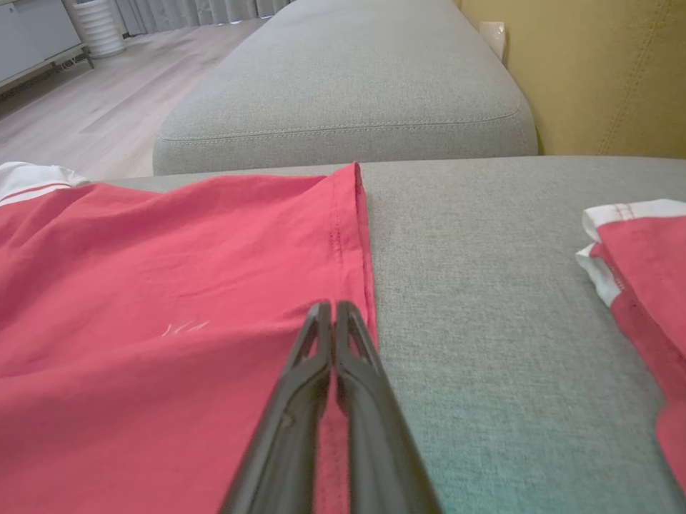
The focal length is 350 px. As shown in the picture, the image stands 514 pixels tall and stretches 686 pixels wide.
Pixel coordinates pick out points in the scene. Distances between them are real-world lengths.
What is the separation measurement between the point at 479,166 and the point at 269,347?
0.24m

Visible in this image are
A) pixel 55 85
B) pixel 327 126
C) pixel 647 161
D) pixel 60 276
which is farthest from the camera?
pixel 55 85

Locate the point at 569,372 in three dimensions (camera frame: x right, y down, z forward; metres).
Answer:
(0.094, 0.048, 0.144)

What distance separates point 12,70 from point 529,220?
281.6 cm

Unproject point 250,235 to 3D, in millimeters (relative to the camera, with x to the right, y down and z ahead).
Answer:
(-56, -13, 213)

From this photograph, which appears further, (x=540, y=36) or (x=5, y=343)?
(x=540, y=36)

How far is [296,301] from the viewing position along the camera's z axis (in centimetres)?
17.0

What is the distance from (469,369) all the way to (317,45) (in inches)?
25.99

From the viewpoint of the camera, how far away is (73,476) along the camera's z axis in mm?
116

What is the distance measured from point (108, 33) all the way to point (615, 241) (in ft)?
11.90

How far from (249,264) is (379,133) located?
1.065 ft

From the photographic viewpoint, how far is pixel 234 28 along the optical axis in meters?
2.97

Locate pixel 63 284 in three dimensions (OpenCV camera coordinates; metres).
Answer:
(-0.159, 0.015, 0.190)

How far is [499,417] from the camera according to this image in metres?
0.13

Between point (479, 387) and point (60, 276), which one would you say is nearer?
point (479, 387)

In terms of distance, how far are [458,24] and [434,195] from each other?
0.66 meters

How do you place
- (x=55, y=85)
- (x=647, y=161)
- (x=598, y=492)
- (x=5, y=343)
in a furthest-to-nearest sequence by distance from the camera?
1. (x=55, y=85)
2. (x=647, y=161)
3. (x=5, y=343)
4. (x=598, y=492)

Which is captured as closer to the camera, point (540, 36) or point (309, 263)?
point (309, 263)

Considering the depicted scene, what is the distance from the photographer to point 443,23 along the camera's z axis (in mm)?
724

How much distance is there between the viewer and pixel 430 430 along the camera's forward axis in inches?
5.08

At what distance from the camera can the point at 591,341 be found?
15.4 centimetres

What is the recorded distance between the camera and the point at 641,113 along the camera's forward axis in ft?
1.20

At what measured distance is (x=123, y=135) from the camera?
1.46 metres
